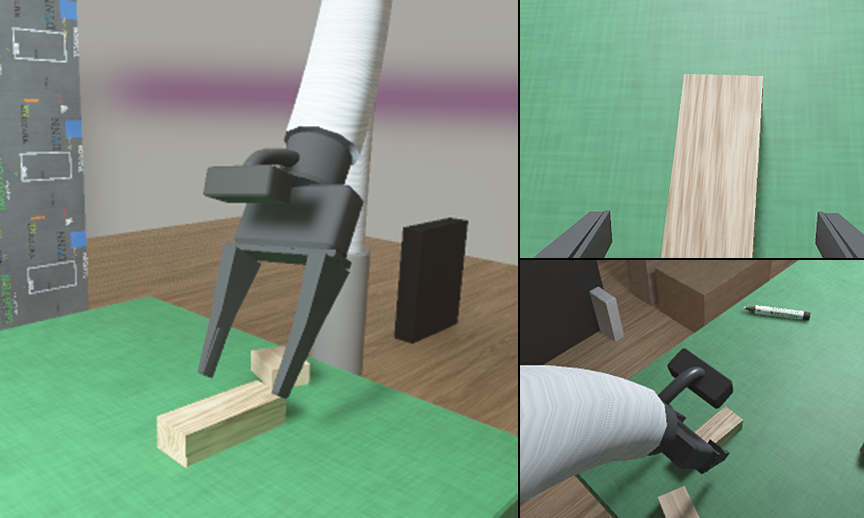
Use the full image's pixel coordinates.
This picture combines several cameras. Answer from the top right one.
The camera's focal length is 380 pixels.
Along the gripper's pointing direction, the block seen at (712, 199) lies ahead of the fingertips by 15 mm.
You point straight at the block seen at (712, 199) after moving 1 mm to the left and 4 mm up.
